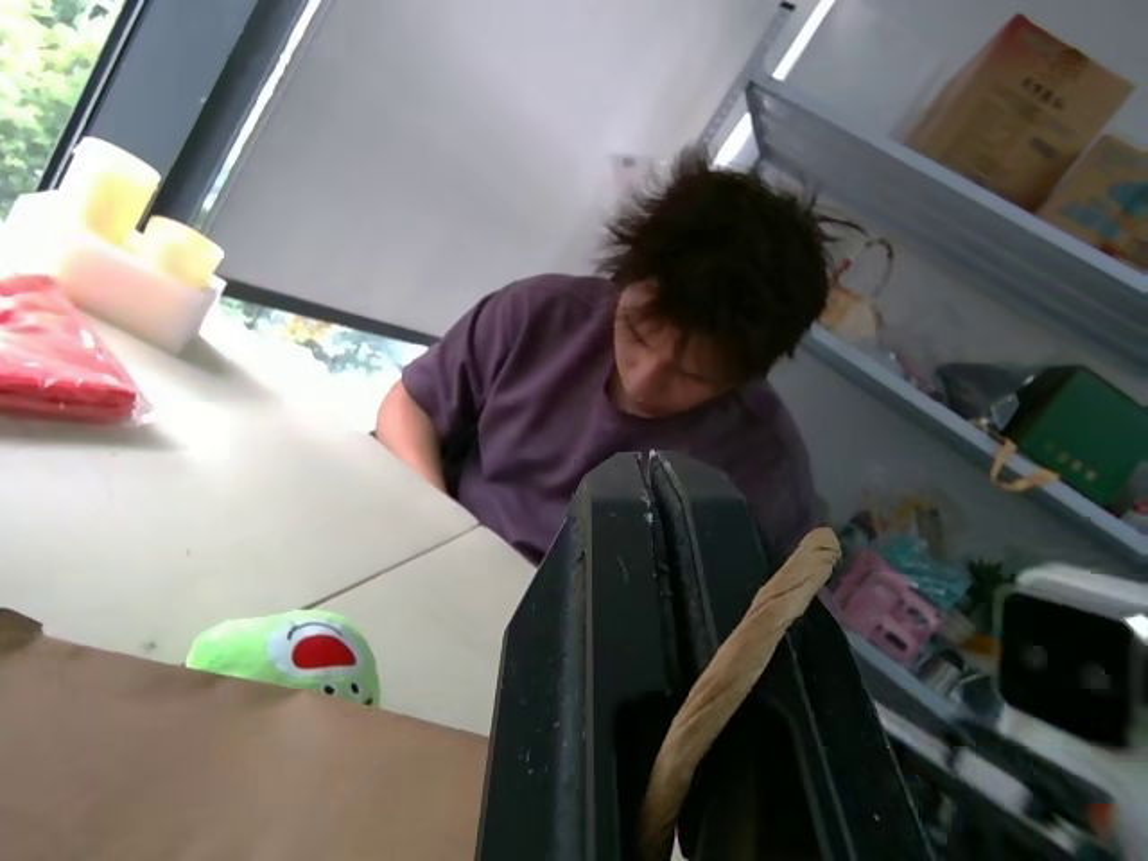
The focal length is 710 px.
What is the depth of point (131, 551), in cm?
36.2
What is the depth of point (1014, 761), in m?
0.195
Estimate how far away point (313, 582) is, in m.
0.438
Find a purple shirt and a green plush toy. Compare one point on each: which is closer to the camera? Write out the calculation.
Purple shirt: at (515, 377), depth ≈ 91.0 cm
Green plush toy: at (313, 650), depth ≈ 30.6 cm
Compare the depths: 30.6 < 91.0
Closer to the camera: green plush toy
